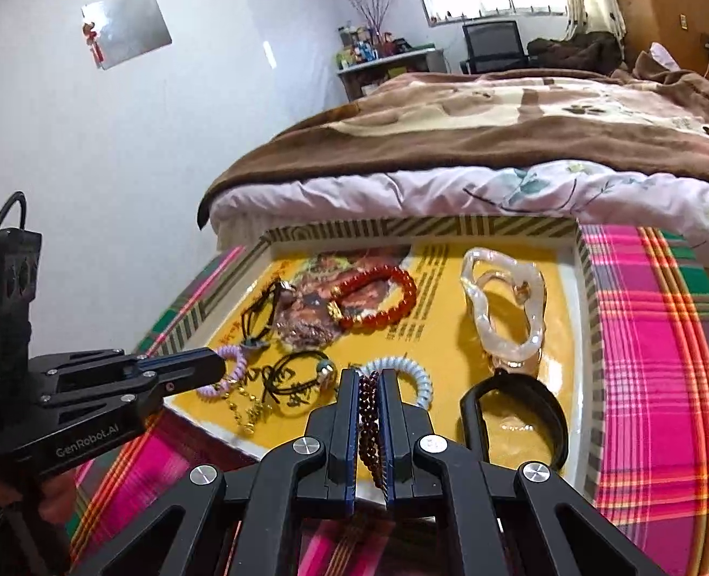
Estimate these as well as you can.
- Can you measure the spot at pixel x=366, y=435 to the spot at pixel x=539, y=53? Use metres.
- ~2.50 meters
- Measure how far the spot at pixel x=234, y=87 and the spot at pixel x=163, y=370 are from each other. Use metres.
- ~1.82 meters
- Does the spot at pixel x=234, y=87 fall at a range of less than 0.8 meters from the camera?
- nope
- Would you say the spot at pixel x=163, y=370 sits under 0.06 meters away from the camera?
- nope
- Quick one: depth of the spot at pixel x=180, y=102? Use metres.
- ~1.24 meters
- In this picture, how far from the camera is the spot at pixel x=366, y=435? Use metres.
- ~0.11 meters
